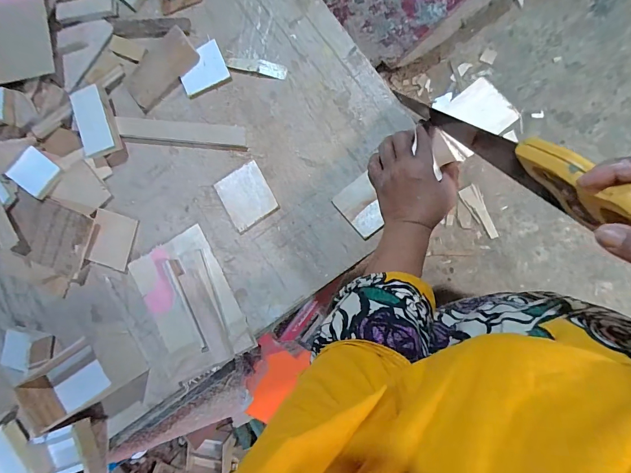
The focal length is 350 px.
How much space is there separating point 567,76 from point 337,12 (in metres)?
0.723

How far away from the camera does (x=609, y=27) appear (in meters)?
1.009

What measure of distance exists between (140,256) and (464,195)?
37.81 inches

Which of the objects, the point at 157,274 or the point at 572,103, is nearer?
the point at 157,274

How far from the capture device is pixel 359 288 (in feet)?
1.210

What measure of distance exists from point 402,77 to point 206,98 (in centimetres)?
80.4

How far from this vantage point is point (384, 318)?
12.76 inches

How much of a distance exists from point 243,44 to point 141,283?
1.314 ft

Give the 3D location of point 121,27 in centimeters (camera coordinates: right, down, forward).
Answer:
(-30.9, -33.3, 55.2)

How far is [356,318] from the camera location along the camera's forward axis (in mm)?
327

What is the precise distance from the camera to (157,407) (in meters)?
0.559

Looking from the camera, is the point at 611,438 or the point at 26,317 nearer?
the point at 611,438

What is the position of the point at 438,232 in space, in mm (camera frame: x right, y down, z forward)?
(406, -12, 1138)

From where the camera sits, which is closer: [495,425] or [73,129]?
[495,425]

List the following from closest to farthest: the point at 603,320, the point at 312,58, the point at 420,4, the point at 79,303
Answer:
the point at 603,320 → the point at 312,58 → the point at 79,303 → the point at 420,4

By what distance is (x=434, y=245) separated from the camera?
1.143 metres

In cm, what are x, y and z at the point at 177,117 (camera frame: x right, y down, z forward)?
(-21.6, -18.7, 54.2)

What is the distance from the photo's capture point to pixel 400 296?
347 millimetres

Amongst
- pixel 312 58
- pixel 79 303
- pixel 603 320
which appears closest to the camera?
pixel 603 320

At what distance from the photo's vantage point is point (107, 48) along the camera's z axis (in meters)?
0.555

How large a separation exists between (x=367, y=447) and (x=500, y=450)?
59 mm

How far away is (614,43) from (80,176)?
55.58 inches

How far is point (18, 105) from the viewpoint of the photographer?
1.877 ft
